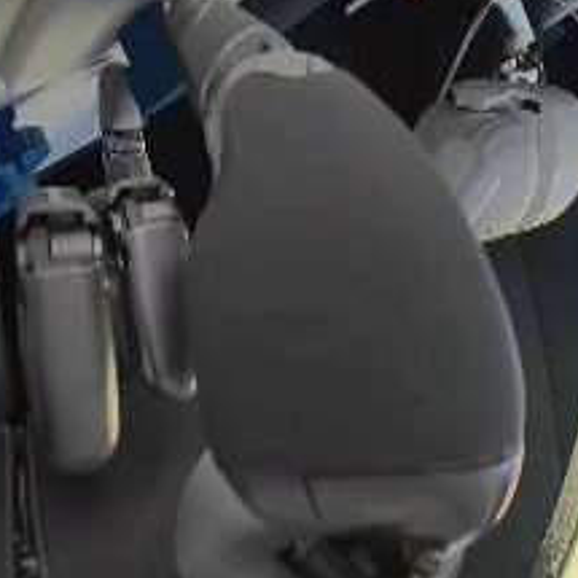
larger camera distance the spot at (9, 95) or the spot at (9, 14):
spot at (9, 95)
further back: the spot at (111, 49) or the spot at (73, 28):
spot at (111, 49)
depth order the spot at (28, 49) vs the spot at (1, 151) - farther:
spot at (1, 151)
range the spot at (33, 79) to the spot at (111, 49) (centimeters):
3.7
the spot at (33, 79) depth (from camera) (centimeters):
8.1
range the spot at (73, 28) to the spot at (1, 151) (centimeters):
5.9
